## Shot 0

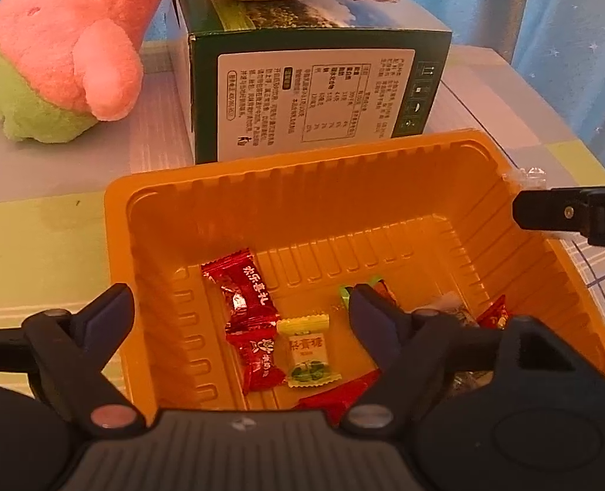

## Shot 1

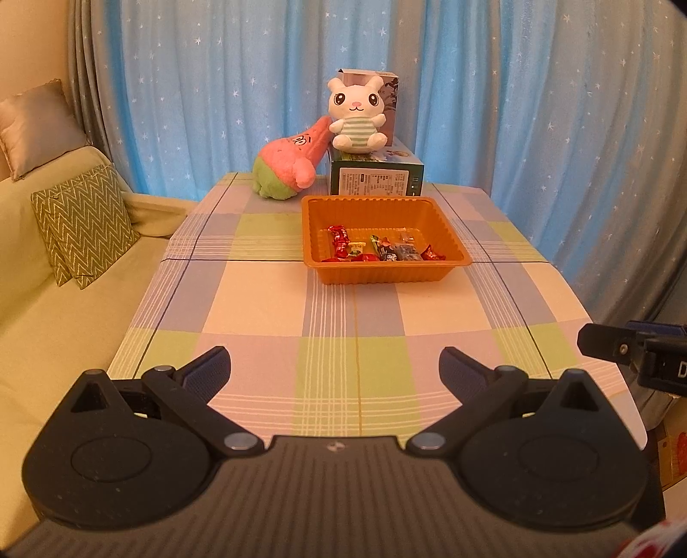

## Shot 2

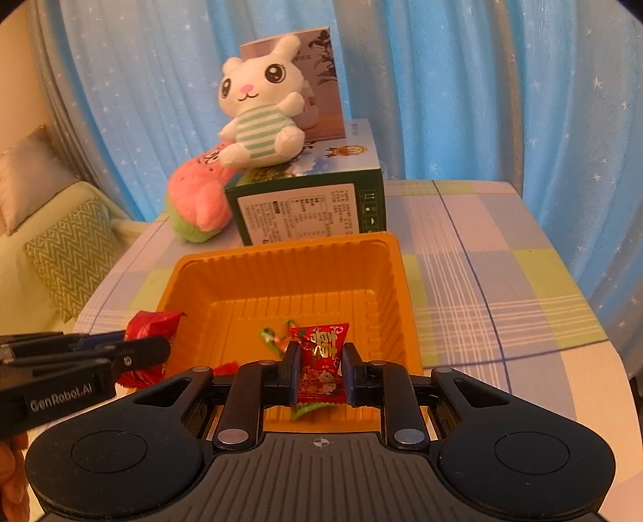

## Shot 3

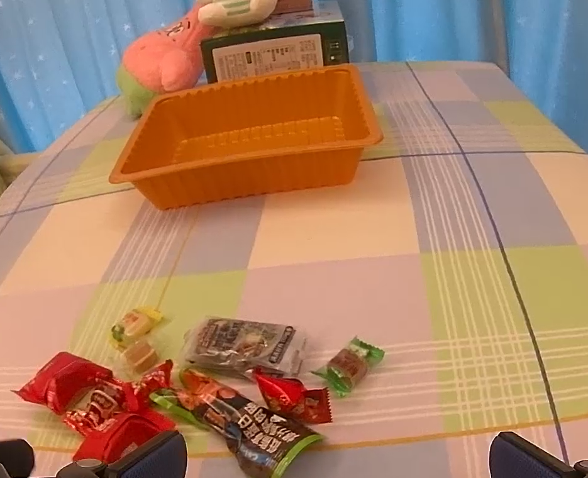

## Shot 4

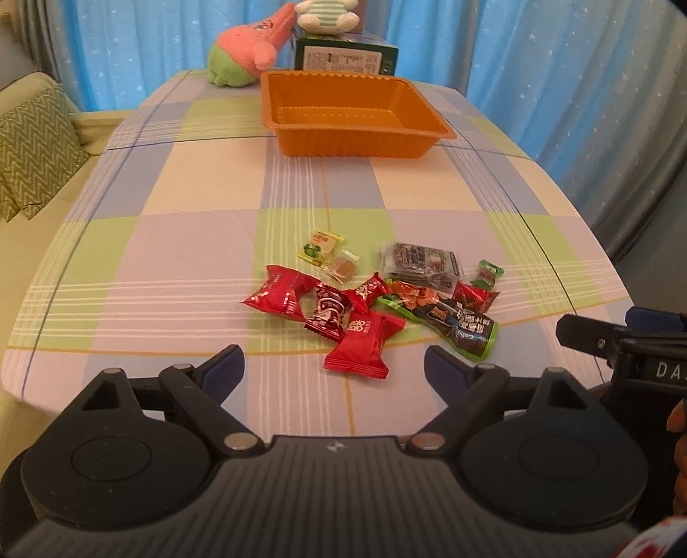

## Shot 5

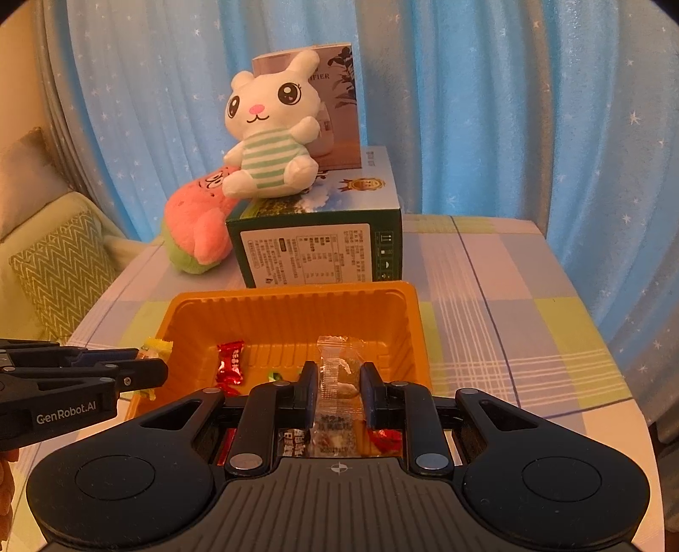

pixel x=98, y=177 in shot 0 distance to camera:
32 centimetres
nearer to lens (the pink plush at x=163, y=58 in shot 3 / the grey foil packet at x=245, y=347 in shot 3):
the grey foil packet
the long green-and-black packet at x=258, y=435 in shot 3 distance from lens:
25 centimetres
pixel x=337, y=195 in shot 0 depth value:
28 centimetres
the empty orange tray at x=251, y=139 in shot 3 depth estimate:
59 centimetres
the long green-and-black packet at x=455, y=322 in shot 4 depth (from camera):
26 centimetres
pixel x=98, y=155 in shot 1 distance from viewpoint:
106 centimetres
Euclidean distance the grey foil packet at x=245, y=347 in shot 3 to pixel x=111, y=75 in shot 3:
111 centimetres
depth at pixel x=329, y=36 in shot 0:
27 centimetres
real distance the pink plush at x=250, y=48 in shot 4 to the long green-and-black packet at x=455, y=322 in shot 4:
62 centimetres
